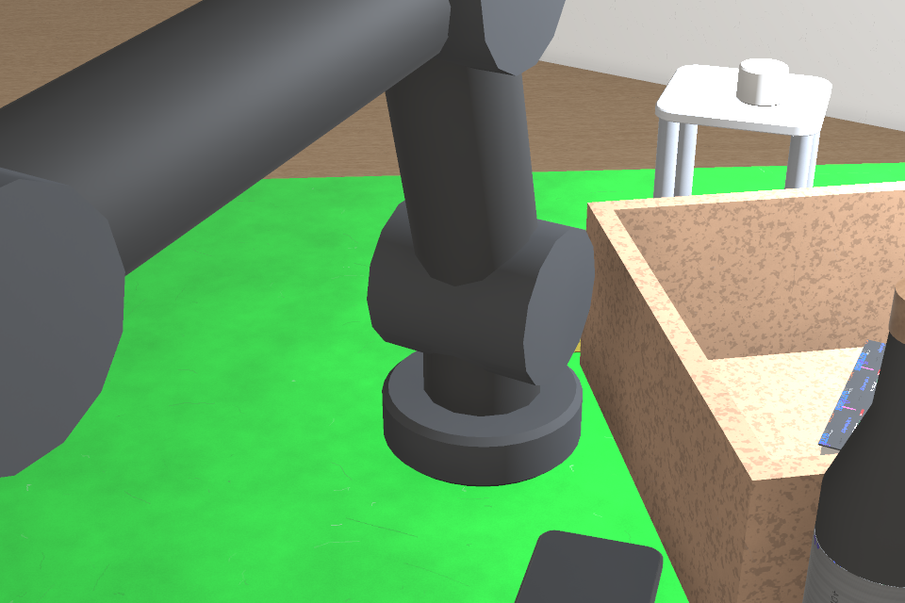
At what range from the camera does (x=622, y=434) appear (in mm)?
786

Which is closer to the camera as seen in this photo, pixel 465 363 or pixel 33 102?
pixel 33 102

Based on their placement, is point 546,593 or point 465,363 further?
point 465,363

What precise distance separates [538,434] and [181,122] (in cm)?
35.7

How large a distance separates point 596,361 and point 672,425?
16.1 cm

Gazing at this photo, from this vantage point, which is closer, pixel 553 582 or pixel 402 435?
pixel 553 582

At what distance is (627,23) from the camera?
3521 millimetres

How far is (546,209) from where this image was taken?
110.9cm

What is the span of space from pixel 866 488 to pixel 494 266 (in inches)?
10.39

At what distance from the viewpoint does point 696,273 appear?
85.0cm

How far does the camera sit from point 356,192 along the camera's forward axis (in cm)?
114.3

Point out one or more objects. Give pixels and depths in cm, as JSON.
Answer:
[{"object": "cylinder", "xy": [762, 82], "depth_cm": 95.5}]

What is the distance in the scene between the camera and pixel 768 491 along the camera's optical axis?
57.2 centimetres

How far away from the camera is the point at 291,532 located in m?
0.728

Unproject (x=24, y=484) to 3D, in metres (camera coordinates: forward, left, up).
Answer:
(0.769, 0.252, -0.108)

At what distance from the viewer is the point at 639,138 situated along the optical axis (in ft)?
10.444

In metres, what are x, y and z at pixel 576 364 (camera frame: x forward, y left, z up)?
(0.886, -0.084, -0.043)

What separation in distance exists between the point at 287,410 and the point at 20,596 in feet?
0.701
